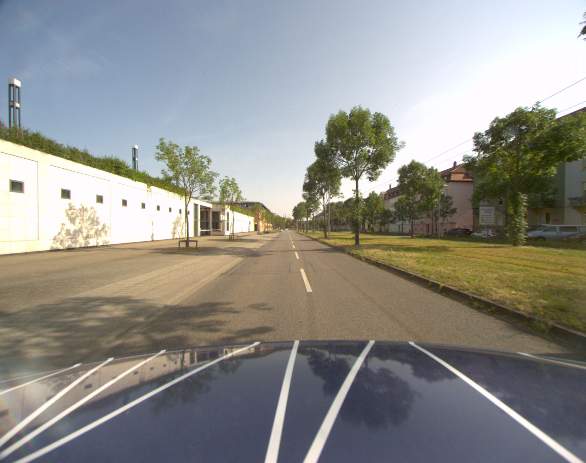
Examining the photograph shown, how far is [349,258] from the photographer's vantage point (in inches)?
463

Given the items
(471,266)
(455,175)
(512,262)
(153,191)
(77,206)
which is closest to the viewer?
(471,266)

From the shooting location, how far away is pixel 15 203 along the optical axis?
36.9 feet

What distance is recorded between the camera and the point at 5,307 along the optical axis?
15.7 ft

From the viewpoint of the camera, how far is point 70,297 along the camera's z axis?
5469 mm

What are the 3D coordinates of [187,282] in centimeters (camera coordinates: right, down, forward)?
(-332, 161, 710)

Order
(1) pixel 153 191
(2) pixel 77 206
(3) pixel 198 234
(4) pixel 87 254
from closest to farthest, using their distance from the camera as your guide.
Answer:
(4) pixel 87 254 → (2) pixel 77 206 → (1) pixel 153 191 → (3) pixel 198 234

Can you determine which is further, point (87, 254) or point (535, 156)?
point (535, 156)

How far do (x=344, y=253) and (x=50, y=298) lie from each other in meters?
12.3

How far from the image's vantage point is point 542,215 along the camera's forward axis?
104 feet

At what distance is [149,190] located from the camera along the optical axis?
2172cm

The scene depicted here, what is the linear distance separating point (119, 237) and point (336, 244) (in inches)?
694

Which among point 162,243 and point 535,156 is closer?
point 535,156

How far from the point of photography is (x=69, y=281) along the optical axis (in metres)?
6.96

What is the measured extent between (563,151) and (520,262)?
8.91 metres

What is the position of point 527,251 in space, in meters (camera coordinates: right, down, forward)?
(14.43, 1.22, 13.40)

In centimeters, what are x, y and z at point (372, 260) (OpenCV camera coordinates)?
(349, 128, 969)

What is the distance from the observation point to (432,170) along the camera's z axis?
2653 cm

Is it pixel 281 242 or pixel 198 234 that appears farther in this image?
pixel 198 234

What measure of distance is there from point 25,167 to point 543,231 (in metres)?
40.3

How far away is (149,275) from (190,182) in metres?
7.15

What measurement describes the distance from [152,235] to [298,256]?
1701cm

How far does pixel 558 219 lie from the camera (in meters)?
28.0
